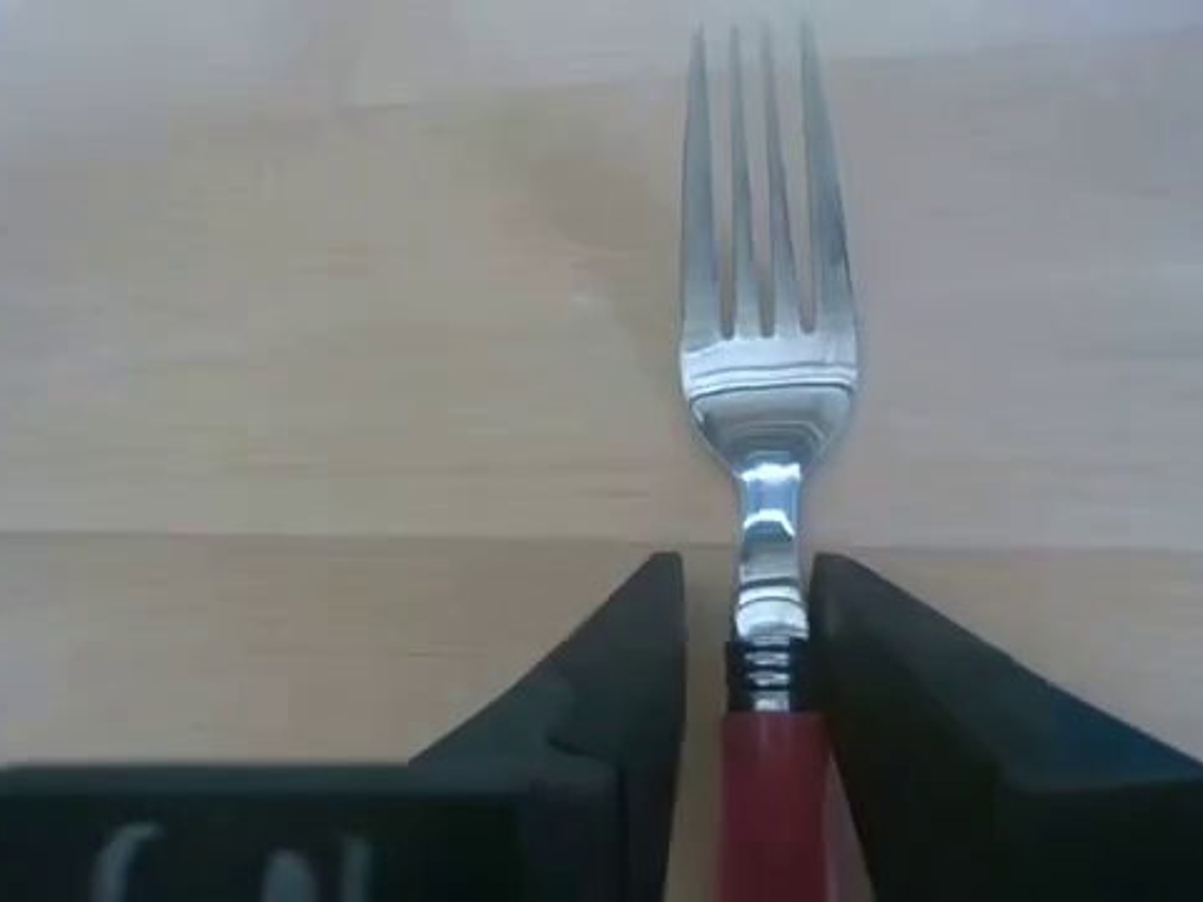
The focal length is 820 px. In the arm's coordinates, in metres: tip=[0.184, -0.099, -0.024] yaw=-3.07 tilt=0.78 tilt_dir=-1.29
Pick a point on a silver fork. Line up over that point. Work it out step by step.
Silver fork: pixel (765, 329)
Spot straight below the gripper: (764, 589)
Gap right in the image ≈ 0.003 m
Gap up in the image ≈ 0.037 m
Image right, in the arm's axes = (cos(yaw), sin(yaw)) = (cos(-3.07), sin(-3.07)) = (-0.997, -0.072)
Image up, in the arm's axes = (-sin(yaw), cos(yaw)) = (0.072, -0.997)
Move = gap right · image right + gap up · image up = 0.003 · (-0.997, -0.072) + 0.037 · (0.072, -0.997) = (0.000, -0.037) m
Goal = tip + move = (0.184, -0.099) + (0.000, -0.037) = (0.184, -0.136) m
Length of the move = √(0.000² + (-0.037)²) = 0.037 m
Lined up before the move (within 0.02 m)? 0.037 ≥ 0.02, so no
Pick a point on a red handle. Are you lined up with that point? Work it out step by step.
Red handle: pixel (753, 755)
Spot straight below the gripper: (764, 589)
Gap right in the image ≈ -0.001 m
Gap up in the image ≈ -0.021 m
Image right, in the arm's axes = (cos(yaw), sin(yaw)) = (cos(-3.07), sin(-3.07)) = (-0.997, -0.072)
Image up, in the arm's axes = (-sin(yaw), cos(yaw)) = (0.072, -0.997)
Move = gap right · image right + gap up · image up = -0.001 · (-0.997, -0.072) + (-0.021) · (0.072, -0.997) = (-0.001, 0.021) m
Goal = tip + move = (0.184, -0.099) + (-0.001, 0.021) = (0.183, -0.078) m
Length of the move = √((-0.001)² + 0.021²) = 0.021 m
Lined up (within 0.02 m)? 0.021 ≥ 0.02, so no
